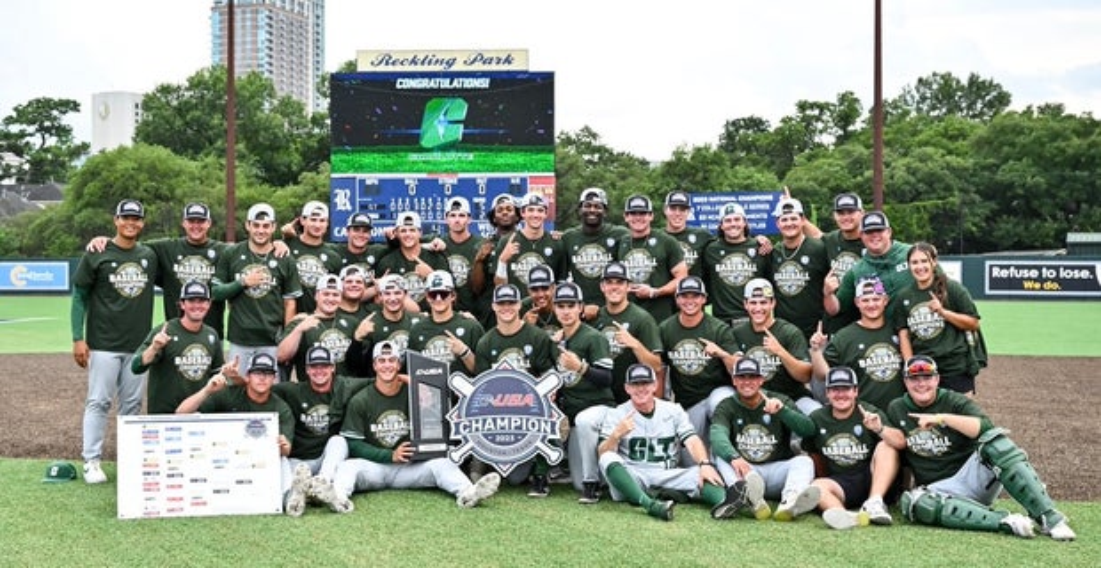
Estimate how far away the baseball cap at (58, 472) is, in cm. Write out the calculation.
Endpoints: (44, 476), (77, 474)
Real size: about 24.9 cm
Size in pixels = sqrt((77 - 44)^2 + (476 - 474)^2) = 33 px
Focal length: about 1180 px
Depth = focal length * real size / size in pixels = 1180 * 24.9 / 33 = 890.4 cm
